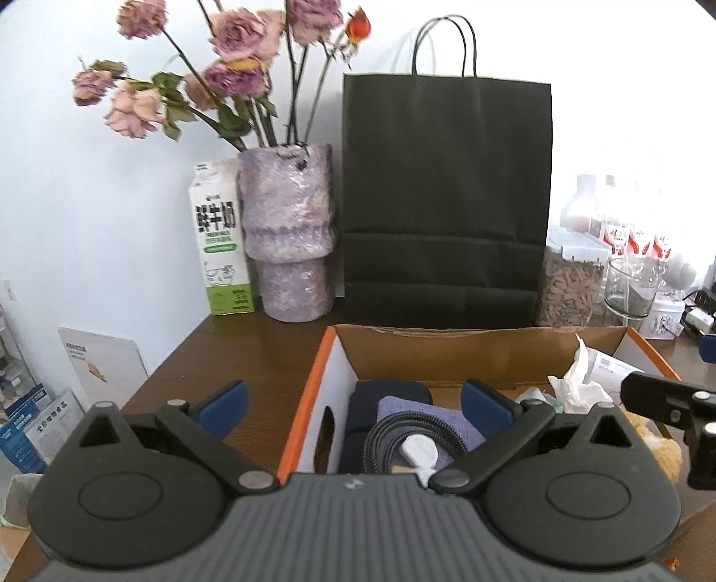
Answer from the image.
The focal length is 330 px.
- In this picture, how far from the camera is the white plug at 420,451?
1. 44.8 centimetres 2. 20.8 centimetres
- 2
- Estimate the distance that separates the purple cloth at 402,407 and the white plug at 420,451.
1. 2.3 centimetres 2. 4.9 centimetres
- 2
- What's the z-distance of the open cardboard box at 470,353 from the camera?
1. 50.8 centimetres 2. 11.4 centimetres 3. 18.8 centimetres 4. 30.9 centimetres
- 4
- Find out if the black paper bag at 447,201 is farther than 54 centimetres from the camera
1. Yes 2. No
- 2
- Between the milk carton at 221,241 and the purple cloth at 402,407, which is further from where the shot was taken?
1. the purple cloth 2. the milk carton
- 2
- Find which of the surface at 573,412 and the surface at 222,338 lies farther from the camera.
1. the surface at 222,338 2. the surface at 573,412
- 1
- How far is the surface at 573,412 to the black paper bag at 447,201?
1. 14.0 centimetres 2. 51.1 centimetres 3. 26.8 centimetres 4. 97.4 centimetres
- 3
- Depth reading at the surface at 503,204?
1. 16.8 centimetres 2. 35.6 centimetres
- 2
